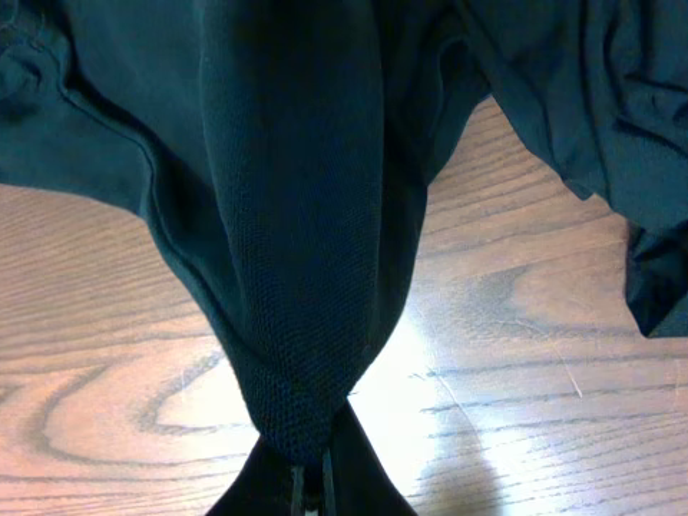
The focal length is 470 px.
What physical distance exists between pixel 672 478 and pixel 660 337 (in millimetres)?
92

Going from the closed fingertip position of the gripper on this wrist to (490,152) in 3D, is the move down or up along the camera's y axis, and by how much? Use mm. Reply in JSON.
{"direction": "up", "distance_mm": 89}

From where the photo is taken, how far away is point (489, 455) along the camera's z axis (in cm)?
27.6

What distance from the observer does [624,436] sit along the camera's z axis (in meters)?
0.26

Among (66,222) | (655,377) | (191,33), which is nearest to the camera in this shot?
(191,33)

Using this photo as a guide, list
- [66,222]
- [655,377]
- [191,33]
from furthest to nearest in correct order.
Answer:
[66,222] > [655,377] > [191,33]

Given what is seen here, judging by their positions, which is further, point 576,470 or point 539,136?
point 576,470

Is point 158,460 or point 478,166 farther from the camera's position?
point 158,460

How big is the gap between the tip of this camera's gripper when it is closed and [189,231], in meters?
0.17

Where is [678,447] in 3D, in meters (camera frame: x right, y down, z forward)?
(0.179, 0.102, 0.259)

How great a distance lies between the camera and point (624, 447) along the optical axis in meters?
0.26

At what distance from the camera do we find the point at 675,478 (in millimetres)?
262

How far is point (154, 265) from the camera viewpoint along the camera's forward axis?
0.948ft

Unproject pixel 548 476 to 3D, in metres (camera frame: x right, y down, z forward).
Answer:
(0.117, 0.125, 0.273)

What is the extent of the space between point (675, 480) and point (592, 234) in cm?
14.4

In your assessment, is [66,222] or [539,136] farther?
[66,222]

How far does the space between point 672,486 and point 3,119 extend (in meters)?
0.44

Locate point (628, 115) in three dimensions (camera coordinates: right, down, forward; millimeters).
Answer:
(124, -62, 209)

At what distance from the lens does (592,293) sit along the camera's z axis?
0.25m

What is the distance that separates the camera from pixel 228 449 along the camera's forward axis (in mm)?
304

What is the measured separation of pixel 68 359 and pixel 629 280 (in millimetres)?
349

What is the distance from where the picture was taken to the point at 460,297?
0.862 ft

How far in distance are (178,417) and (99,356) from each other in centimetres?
6.9

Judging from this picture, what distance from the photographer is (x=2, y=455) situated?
1.104ft

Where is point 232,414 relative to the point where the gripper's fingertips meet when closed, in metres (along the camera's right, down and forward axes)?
(-0.066, 0.068, 0.204)

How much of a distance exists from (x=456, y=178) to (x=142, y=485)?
0.29 m

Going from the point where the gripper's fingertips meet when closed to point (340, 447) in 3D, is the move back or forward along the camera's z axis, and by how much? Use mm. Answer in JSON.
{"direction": "back", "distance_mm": 26}
